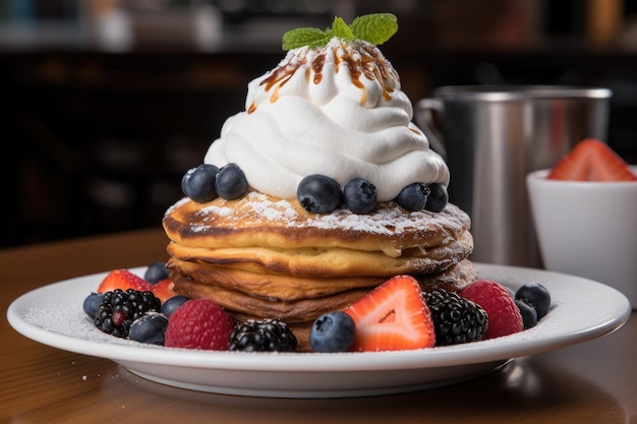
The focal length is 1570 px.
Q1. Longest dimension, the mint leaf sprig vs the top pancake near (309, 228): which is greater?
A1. top pancake

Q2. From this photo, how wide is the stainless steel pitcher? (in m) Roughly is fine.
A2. 0.10

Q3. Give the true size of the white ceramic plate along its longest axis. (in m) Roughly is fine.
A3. 0.21

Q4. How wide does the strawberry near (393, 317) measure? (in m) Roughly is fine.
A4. 0.03

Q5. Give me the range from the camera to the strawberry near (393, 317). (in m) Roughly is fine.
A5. 0.57

